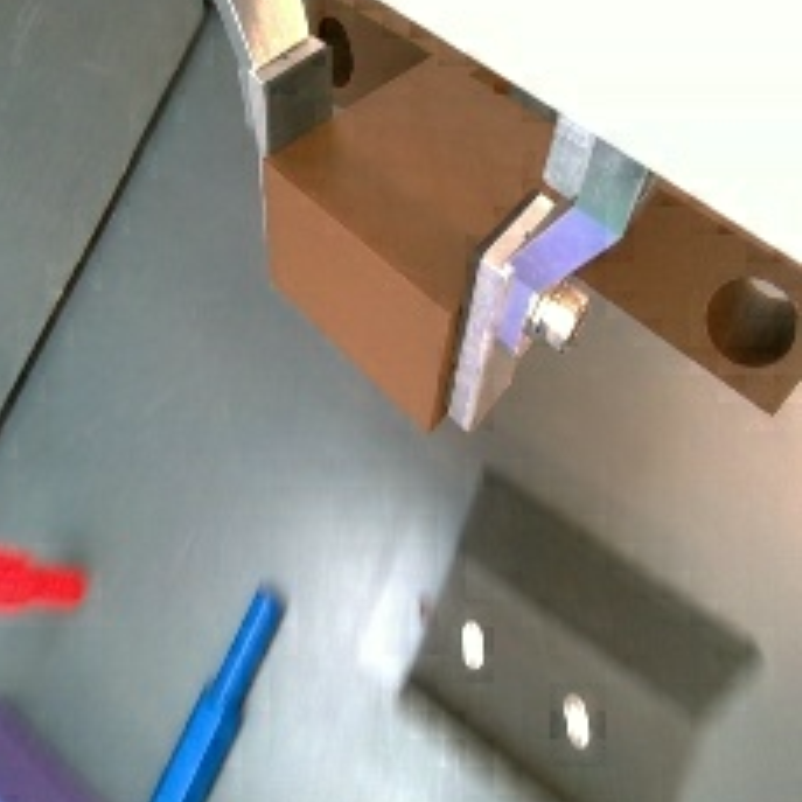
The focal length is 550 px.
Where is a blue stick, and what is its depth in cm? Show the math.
Pixel: (215, 709)
Edge pixels: (195, 707), (240, 728)
Span in the image = √((240 - 195)² + (728 - 707)²) = 50 px
Real span ≈ 2.3 cm
Depth = focal length · real span / span in the image = 550 · 2.3 / 50 = 25.3 cm
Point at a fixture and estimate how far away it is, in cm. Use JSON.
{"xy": [593, 674], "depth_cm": 25.1}
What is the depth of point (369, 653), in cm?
27.8
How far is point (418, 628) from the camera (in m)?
0.28
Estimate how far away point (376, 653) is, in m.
0.28
